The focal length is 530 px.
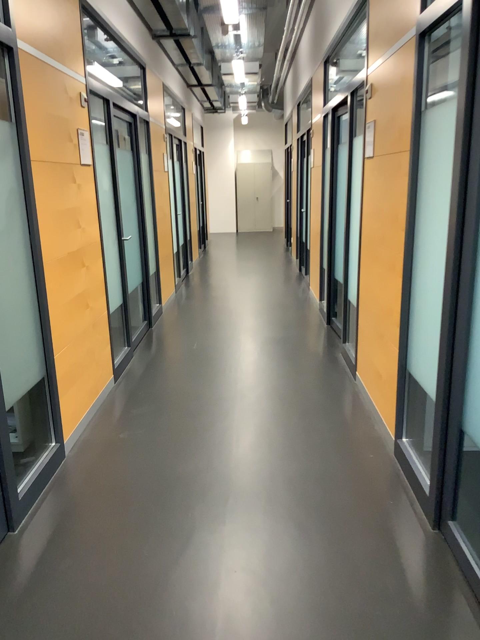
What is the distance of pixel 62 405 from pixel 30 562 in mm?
938

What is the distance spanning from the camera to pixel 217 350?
15.1 ft

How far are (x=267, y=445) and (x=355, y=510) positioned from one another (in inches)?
28.3

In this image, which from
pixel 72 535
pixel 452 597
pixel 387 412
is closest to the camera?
pixel 452 597

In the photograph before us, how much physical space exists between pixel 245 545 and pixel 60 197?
201cm

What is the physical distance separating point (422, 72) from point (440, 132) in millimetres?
369

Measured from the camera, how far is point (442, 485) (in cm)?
214

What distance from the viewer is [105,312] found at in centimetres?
374

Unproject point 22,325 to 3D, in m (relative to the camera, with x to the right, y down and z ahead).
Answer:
(-1.01, 0.06, 2.47)

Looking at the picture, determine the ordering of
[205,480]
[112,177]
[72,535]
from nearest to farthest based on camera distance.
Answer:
[72,535], [205,480], [112,177]

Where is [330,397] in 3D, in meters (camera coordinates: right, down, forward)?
(0.62, 0.58, 3.62)

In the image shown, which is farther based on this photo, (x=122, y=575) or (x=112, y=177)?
(x=112, y=177)

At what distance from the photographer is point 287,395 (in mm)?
3680

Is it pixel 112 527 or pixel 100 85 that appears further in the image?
pixel 100 85

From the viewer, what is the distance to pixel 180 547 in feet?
7.12

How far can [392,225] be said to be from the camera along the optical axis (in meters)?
2.81

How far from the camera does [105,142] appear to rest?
380 cm

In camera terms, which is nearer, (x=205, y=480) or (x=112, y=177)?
(x=205, y=480)

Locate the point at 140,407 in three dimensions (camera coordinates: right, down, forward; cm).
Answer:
(-66, 63, 354)

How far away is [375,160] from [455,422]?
69.1 inches

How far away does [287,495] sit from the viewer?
2.51 metres

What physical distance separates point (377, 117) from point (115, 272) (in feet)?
7.21

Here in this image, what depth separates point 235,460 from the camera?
2844 millimetres
